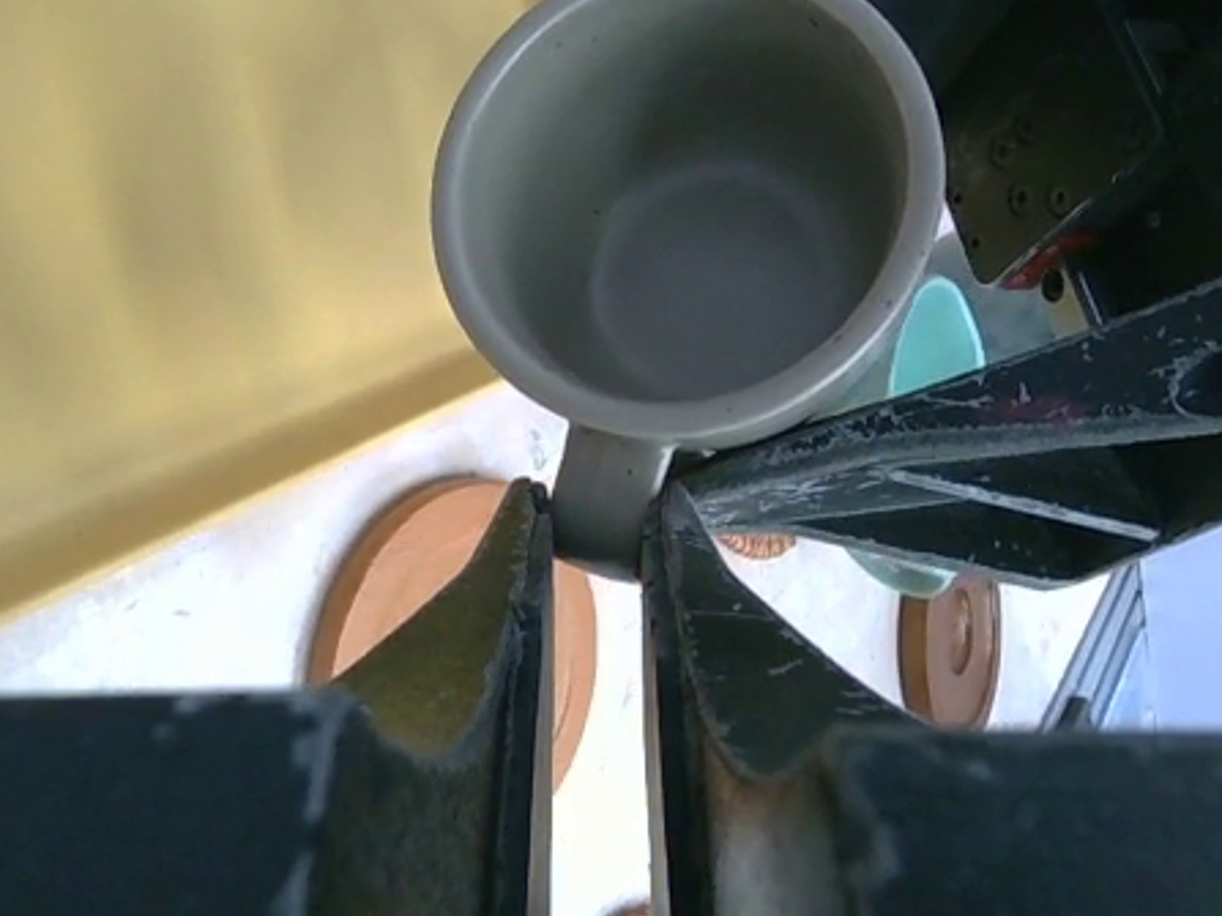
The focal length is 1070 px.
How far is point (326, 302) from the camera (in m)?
0.224
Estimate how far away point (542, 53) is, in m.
0.150
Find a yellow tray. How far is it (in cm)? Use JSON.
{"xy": [107, 9], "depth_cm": 18.6}
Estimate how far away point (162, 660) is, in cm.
19.4
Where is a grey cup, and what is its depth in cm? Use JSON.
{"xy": [690, 168], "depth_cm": 17.3}
